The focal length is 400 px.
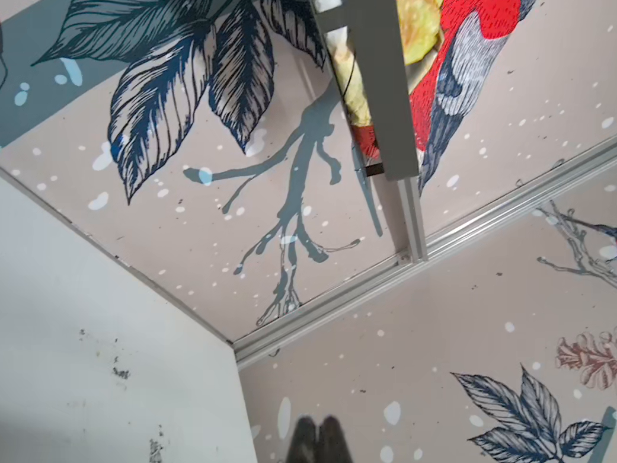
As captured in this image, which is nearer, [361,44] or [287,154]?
[361,44]

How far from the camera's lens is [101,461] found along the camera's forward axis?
0.366 metres

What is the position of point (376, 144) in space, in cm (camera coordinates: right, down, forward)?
(6.7, -8.0, 38.7)

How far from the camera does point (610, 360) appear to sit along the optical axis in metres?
0.639

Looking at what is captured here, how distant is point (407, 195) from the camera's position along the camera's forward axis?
63.6 centimetres

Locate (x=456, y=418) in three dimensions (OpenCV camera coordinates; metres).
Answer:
(0.246, 0.286, 0.677)

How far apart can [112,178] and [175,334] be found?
0.231 meters

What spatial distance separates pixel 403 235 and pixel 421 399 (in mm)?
279

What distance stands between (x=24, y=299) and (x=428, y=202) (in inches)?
24.77

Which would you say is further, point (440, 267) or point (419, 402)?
point (440, 267)

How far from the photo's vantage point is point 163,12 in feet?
1.273

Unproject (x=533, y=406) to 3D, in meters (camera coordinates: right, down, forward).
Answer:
(0.358, 0.257, 0.646)

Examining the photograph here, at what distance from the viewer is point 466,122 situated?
644 millimetres

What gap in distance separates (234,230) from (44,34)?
1.133 ft

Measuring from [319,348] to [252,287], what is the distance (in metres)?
0.189

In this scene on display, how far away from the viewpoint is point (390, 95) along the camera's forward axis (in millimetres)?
335

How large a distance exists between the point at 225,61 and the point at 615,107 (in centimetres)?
75.4

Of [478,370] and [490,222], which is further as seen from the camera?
[490,222]

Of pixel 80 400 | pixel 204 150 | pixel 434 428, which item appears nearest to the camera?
pixel 80 400

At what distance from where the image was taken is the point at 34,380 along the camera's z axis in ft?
1.092

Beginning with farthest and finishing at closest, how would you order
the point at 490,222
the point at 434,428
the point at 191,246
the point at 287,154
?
the point at 490,222 > the point at 434,428 > the point at 191,246 > the point at 287,154

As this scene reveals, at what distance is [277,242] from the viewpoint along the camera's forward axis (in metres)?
0.691

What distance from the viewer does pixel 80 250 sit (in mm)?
464
